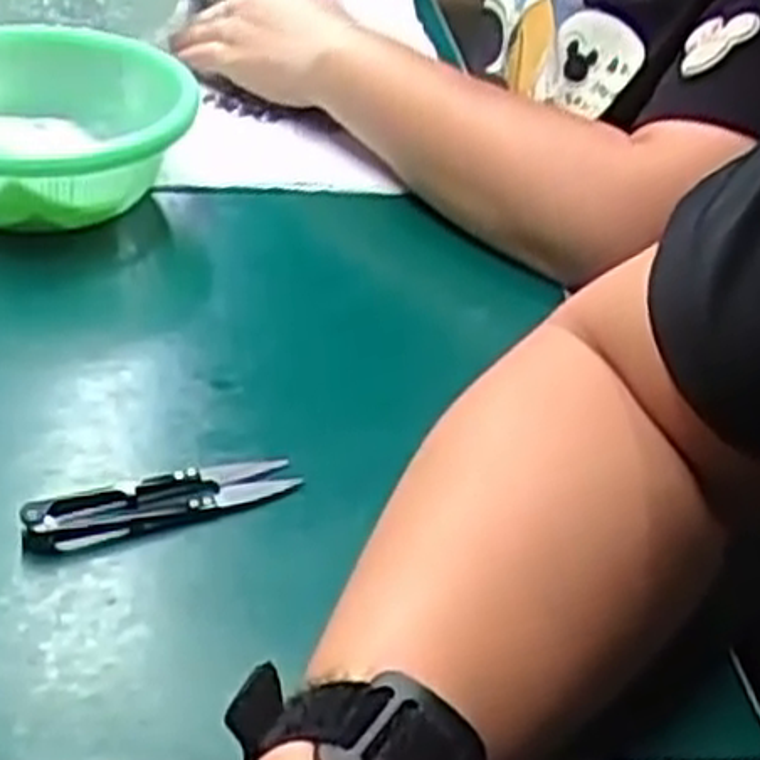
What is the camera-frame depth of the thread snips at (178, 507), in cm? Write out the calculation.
Opposite edges: (21, 537), (301, 478)
Real size across the line of sight ≈ 10.6 cm
Size in the image = √((301 − 21)² + (537 − 478)²) = 286 px
Focal length ≈ 1200 px
Depth = focal length × real size / size in the image = 1200 × 10.6 / 286 = 44.5 cm
